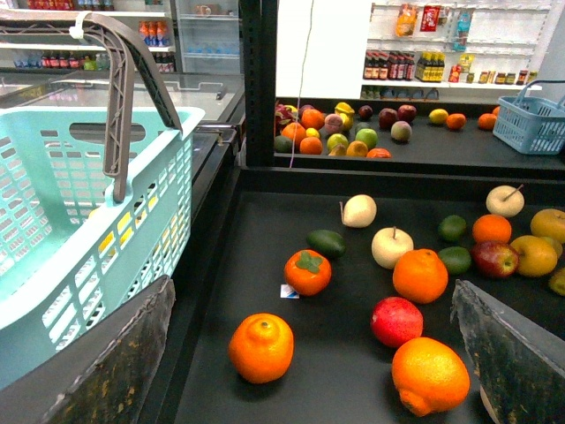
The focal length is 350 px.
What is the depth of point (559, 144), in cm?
129.9
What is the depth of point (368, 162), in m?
1.022
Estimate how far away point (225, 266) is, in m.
0.713
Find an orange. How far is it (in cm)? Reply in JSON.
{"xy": [432, 375], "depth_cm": 43.3}
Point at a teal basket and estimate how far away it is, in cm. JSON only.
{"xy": [53, 203], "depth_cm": 51.0}
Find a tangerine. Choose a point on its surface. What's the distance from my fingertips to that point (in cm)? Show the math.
Where the fingertips would meet: pixel (312, 289), depth: about 10.2 cm
Tangerine: pixel (262, 347), depth: about 46.5 cm
Ahead = object depth - fingertip depth = 46.5 - 10.2 = 36.3 cm
Right of the fingertips: about -3.4 cm
Down from the fingertips: about 15.3 cm
Total distance = sqrt(ahead^2 + right^2 + down^2) = sqrt(36.3^2 + (-3.4)^2 + 15.3^2) = 39.5 cm
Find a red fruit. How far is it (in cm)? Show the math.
Pixel: (396, 321)
Edges: (373, 332), (418, 309)
Size in pixels = sqrt((418 - 373)^2 + (332 - 309)^2) = 51 px
Actual size: about 7.9 cm
Depth = focal length * actual size / size in pixels = 350 * 7.9 / 51 = 54.2 cm
